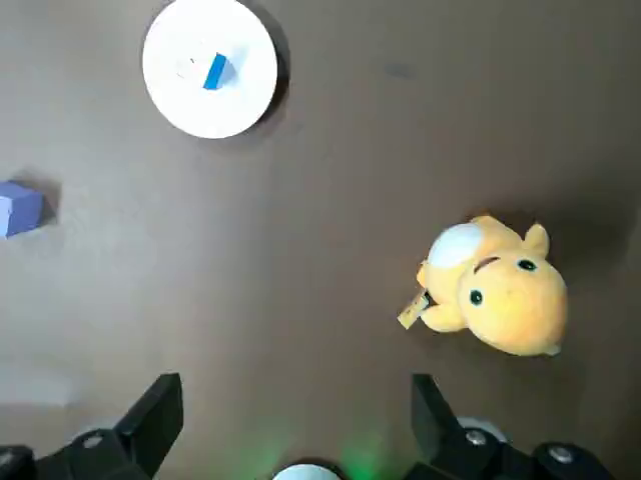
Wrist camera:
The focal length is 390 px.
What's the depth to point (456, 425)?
4.2 in
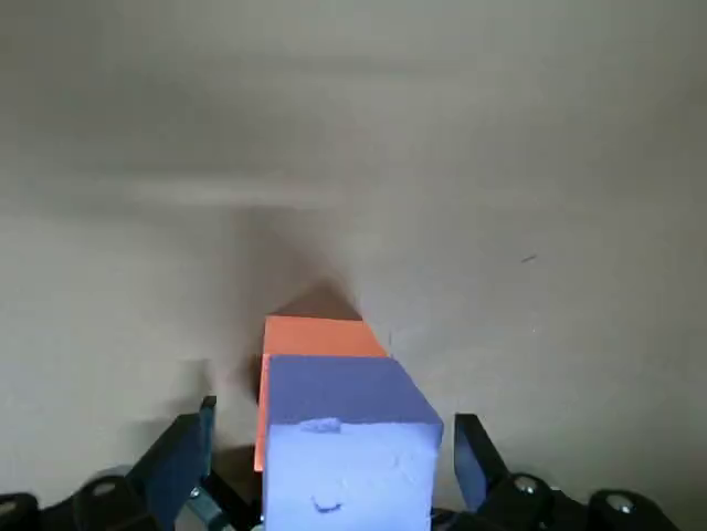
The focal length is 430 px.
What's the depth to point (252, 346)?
10.0 in
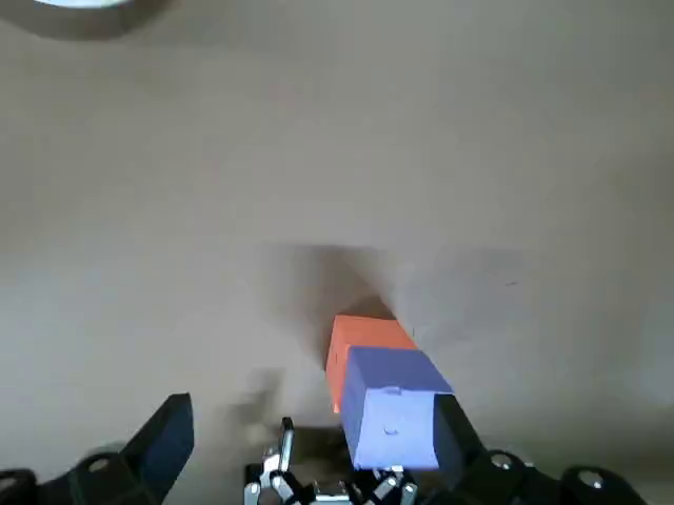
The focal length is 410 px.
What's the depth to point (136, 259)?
12.7 in
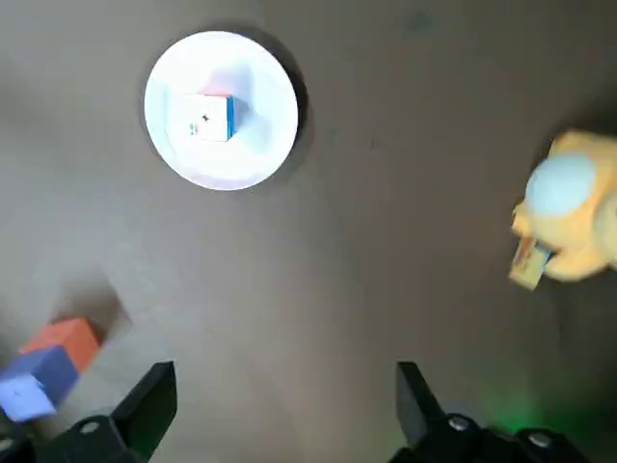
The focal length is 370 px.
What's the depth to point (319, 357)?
23.6 in
